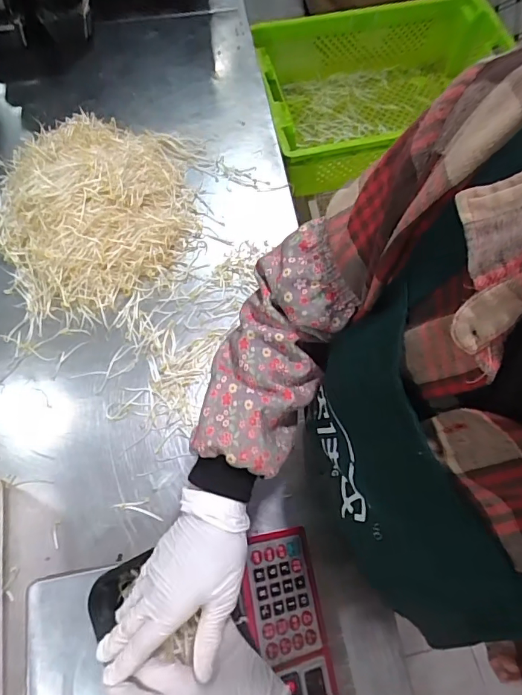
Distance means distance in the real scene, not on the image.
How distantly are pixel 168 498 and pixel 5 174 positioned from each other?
2.066 ft

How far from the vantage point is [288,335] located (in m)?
0.416

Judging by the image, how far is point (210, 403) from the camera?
16.11 inches

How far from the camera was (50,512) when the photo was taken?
2.034 ft

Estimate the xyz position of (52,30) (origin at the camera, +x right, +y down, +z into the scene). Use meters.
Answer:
(-0.422, -0.641, 0.888)

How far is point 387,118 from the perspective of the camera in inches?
47.64

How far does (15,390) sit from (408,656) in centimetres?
62.1

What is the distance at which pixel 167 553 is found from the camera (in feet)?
1.312

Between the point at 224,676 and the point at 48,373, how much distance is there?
0.472m

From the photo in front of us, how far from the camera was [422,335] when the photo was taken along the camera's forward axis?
299mm

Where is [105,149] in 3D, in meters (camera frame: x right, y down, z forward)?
(-0.271, -0.347, 0.782)

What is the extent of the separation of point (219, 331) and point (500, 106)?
20.80 inches

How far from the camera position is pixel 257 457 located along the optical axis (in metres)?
0.387

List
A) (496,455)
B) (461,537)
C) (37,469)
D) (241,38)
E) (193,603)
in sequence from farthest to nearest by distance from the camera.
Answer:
(241,38) → (37,469) → (193,603) → (461,537) → (496,455)

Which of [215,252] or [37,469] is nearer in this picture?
[37,469]

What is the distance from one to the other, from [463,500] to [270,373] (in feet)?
0.594

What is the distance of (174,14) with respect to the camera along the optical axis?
98.1cm

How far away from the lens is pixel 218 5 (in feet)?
3.411

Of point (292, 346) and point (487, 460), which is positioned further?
point (292, 346)

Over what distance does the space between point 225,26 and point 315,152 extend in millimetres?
376

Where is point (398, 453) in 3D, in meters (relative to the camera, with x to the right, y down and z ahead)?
(0.098, 0.075, 0.338)

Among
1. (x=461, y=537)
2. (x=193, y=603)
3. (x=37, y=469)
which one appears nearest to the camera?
(x=461, y=537)

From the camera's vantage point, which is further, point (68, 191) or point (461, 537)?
point (68, 191)
